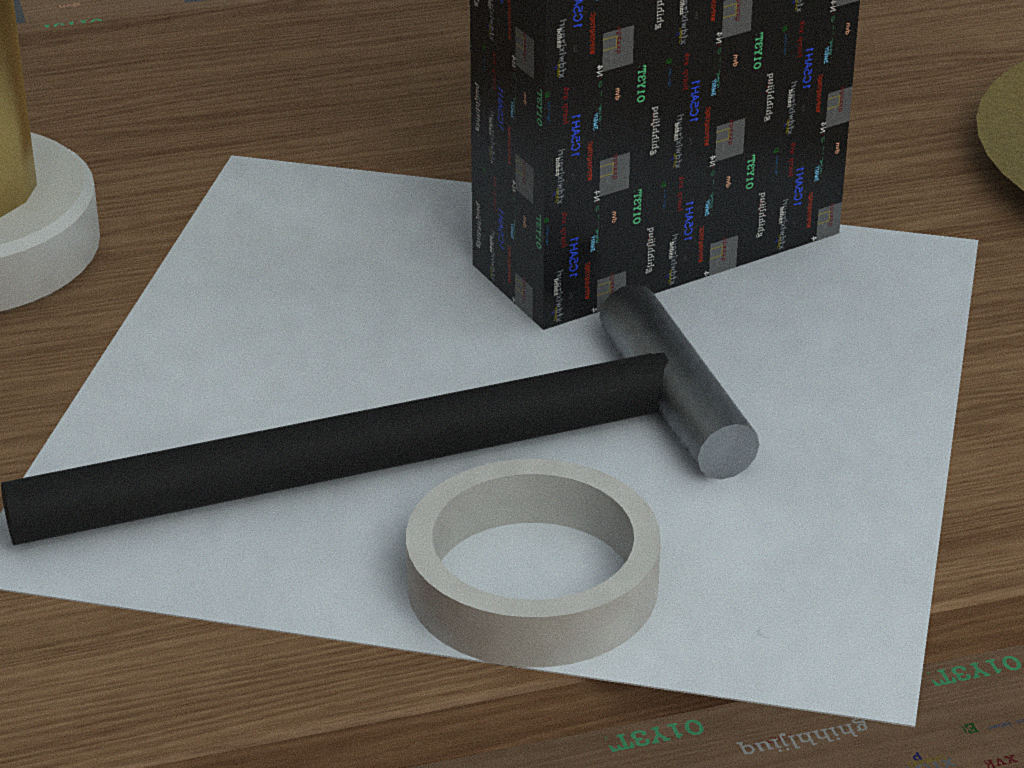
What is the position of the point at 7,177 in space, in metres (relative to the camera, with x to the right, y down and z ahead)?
(-0.224, -0.092, 1.084)

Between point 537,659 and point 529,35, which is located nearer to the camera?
point 537,659

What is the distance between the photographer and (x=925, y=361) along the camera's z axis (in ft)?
3.466

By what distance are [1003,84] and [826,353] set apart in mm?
244

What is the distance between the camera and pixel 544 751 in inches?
76.29

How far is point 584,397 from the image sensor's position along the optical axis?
0.999m

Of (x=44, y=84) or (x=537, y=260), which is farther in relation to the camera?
(x=44, y=84)

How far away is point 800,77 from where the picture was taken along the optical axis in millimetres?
1079

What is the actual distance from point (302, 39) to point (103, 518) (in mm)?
435

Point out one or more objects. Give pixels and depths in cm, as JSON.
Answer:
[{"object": "hammer", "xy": [410, 433], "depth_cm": 97.8}]

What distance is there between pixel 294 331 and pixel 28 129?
0.500 ft

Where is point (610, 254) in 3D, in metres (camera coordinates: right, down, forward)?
(0.043, -0.057, 1.073)

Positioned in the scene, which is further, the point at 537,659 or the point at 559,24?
the point at 559,24

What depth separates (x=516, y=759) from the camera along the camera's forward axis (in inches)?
75.99

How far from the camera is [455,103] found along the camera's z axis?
125.0 centimetres

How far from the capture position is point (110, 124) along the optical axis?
1232 mm

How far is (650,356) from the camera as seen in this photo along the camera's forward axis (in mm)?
1014

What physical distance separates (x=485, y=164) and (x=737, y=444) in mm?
186
